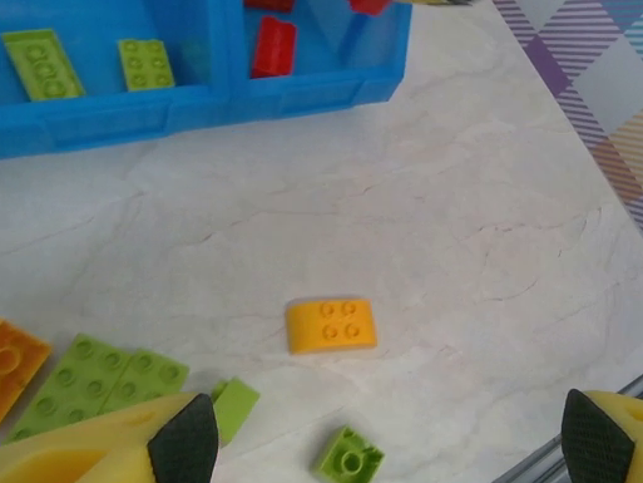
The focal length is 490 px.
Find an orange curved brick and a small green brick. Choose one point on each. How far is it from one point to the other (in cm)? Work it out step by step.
Orange curved brick: pixel (331, 325), depth ≈ 33.0 cm
Small green brick: pixel (349, 462), depth ≈ 30.1 cm
Offset across the image ≈ 8.0 cm
Depth offset = 33.0 - 30.1 = 2.9 cm
Straight-line distance = sqrt(offset across the image^2 + depth offset^2) = sqrt(8.0^2 + 2.9^2) = 8.5 cm
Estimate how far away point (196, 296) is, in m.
0.324
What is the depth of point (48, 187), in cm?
31.6
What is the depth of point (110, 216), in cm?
32.4
